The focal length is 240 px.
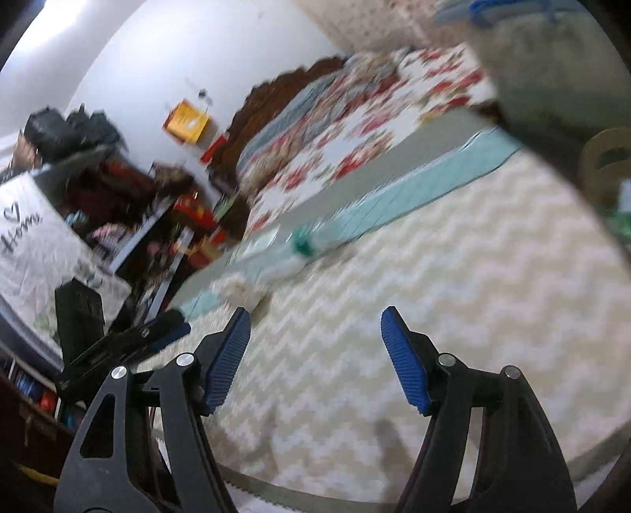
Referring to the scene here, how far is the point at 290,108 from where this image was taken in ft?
6.07

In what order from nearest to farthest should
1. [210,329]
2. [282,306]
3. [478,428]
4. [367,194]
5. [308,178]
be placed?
[478,428] < [282,306] < [367,194] < [210,329] < [308,178]

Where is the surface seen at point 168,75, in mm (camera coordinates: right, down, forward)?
(-1477, -1786, 1609)

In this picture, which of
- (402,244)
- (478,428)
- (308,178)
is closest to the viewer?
(478,428)

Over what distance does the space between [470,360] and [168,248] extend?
1.95m

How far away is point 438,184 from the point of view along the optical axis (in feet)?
0.85

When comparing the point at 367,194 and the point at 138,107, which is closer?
the point at 367,194

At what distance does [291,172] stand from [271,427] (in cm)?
113.8

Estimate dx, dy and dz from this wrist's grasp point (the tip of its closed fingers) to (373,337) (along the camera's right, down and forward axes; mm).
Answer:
(47, 32, 60)

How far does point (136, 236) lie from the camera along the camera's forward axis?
4.729 feet

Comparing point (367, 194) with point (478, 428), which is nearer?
point (478, 428)

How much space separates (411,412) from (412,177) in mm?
285

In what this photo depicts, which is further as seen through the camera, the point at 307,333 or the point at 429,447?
the point at 307,333

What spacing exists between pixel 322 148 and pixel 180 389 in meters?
1.16

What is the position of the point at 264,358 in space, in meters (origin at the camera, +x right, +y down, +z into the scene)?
(-0.059, 0.121, 0.260)

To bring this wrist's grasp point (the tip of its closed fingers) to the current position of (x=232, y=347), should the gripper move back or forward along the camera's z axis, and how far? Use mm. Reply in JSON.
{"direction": "back", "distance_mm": 36}

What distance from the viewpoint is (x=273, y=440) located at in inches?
6.82

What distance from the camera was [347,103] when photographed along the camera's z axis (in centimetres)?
124.8

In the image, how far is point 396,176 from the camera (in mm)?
337

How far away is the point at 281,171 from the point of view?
1381 millimetres

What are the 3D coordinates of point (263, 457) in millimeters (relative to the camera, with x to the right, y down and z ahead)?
(-48, 190, 164)

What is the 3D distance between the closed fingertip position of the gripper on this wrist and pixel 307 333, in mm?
124

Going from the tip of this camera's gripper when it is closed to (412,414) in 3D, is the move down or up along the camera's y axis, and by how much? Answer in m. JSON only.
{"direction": "down", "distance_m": 0.068}

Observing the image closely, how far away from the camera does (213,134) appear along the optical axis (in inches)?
80.33

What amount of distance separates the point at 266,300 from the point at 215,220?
194.9cm

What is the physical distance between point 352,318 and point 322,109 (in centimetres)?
155.2

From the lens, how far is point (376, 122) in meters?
0.81
